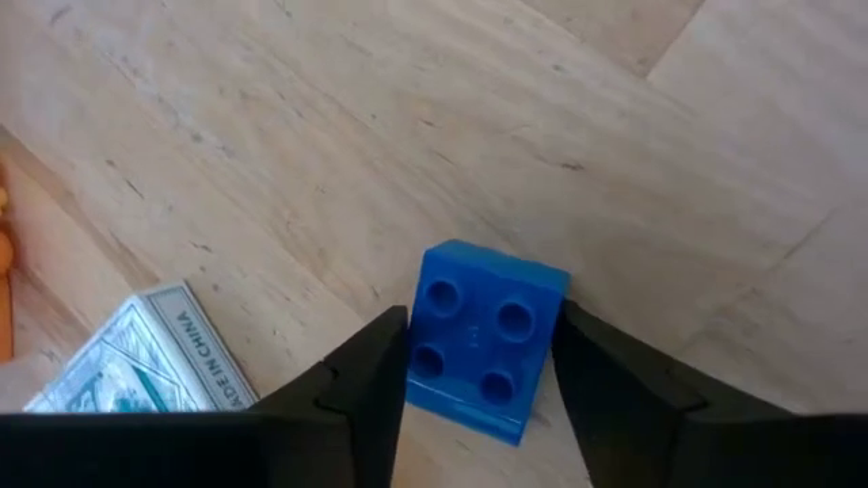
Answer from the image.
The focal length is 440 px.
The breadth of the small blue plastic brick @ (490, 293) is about 2.9 cm.
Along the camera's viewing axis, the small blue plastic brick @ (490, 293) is 9.1 cm out.
